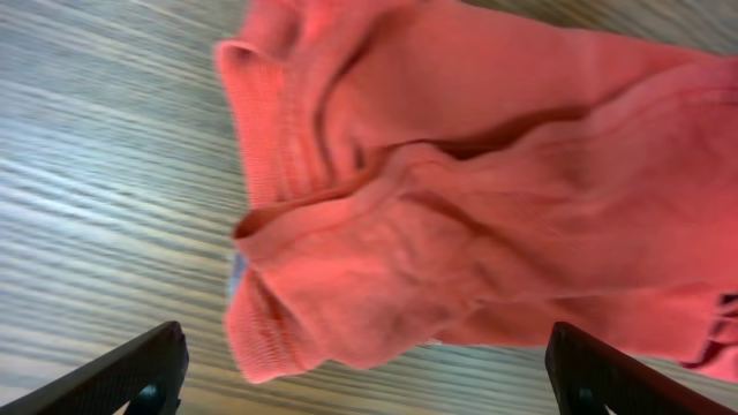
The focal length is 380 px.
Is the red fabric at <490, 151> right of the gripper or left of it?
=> right
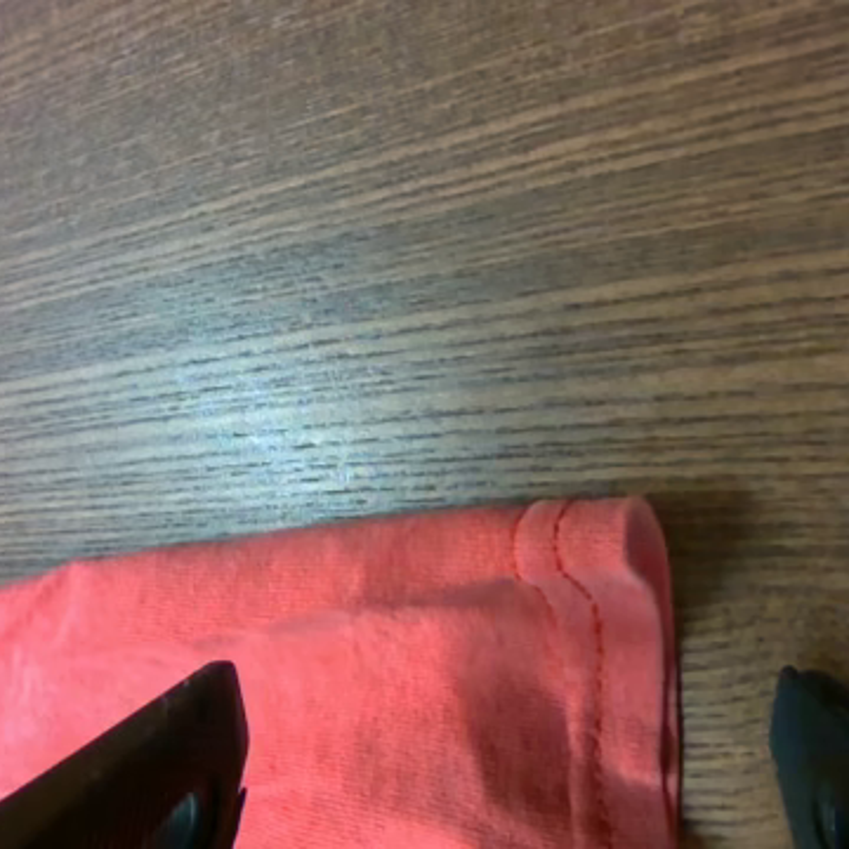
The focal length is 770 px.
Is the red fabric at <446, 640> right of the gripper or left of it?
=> left
